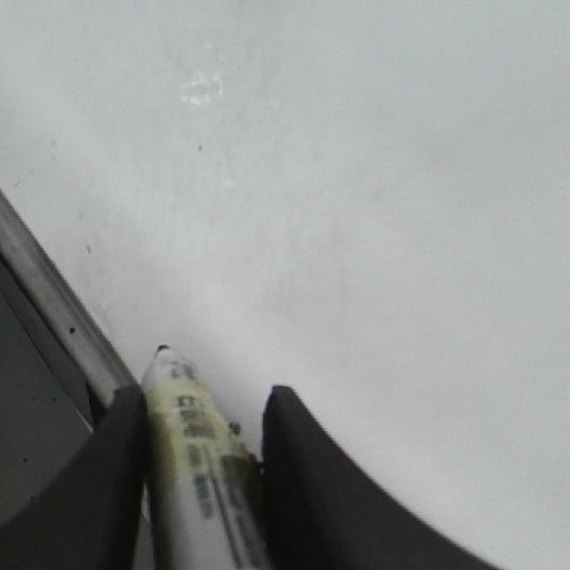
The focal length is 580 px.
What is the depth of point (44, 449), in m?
1.09
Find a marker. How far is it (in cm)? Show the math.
Pixel: (201, 469)
Edge pixels: (152, 464), (249, 453)
Apparent size = √((249 − 152)² + (464 − 453)²) = 98 px
Actual size ≈ 1.6 cm
Depth = focal length × actual size / apparent size = 580 × 1.6 / 98 = 9.5 cm
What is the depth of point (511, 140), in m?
0.20
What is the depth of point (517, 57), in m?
0.20
